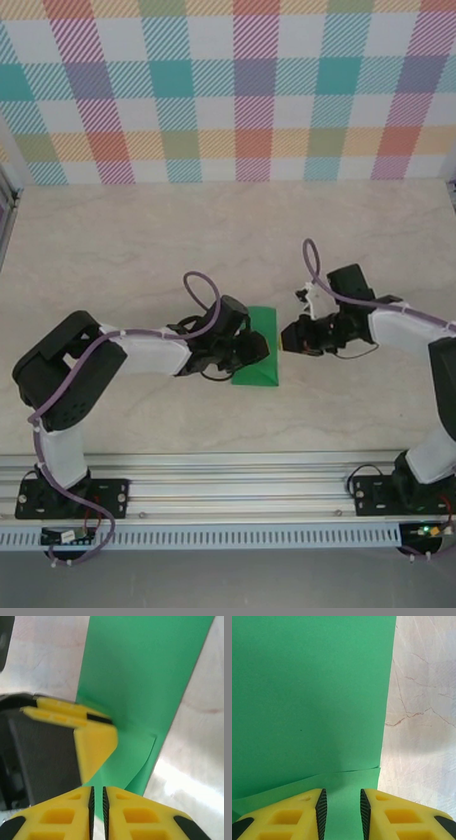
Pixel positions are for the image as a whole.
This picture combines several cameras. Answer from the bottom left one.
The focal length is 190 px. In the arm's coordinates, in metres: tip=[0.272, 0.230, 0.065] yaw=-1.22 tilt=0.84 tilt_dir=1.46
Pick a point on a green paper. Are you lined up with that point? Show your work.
Green paper: at (146, 669)
Where the gripper would land if lowered vertically: (156, 766)
Error right in the picture ≈ -0.008 m
Error up in the picture ≈ 0.066 m
Picture right, in the arm's axes = (cos(yaw), sin(yaw)) = (cos(-1.22), sin(-1.22)) = (0.344, -0.939)
Picture up, in the arm's axes = (-sin(yaw), cos(yaw)) = (0.939, 0.344)
Move = error right × picture right + error up × picture up = -0.008 × (0.344, -0.939) + 0.066 × (0.939, 0.344) = (0.059, 0.030) m
New position = tip + move = (0.272, 0.230) + (0.059, 0.030) = (0.331, 0.260) m
Distance to move = √(0.059² + 0.030²) = 0.066 m
Lined up (within 0.02 m)? 0.066 ≥ 0.02, so no
